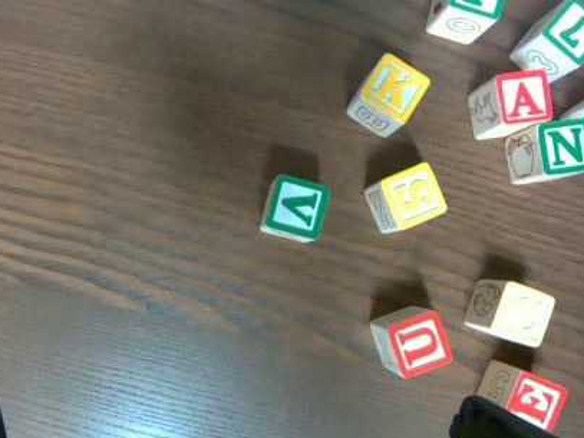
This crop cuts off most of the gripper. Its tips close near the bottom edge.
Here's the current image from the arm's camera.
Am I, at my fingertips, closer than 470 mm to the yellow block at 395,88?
yes
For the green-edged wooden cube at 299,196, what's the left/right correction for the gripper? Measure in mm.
right: 41 mm
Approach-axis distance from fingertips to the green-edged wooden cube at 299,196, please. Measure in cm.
around 17.6 cm
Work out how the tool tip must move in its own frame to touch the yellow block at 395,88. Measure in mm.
right: 96 mm; up: 44 mm; forward: 206 mm
